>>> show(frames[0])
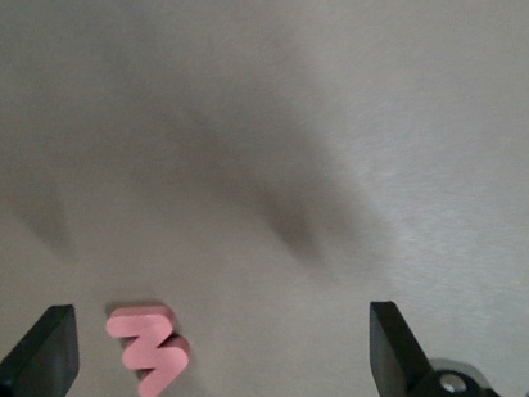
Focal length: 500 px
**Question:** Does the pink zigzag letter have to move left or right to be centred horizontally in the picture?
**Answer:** Right.

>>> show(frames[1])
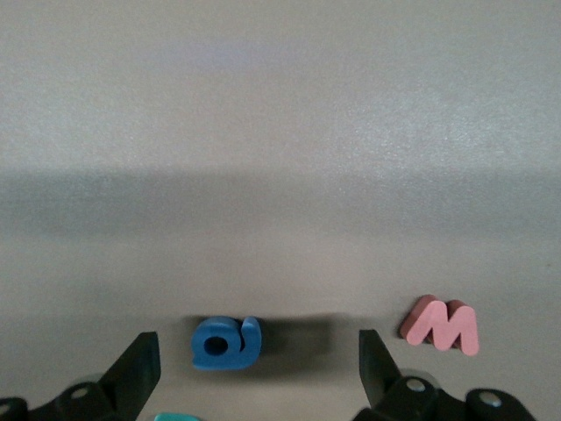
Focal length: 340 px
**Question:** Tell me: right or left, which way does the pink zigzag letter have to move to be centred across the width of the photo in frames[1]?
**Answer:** Left.

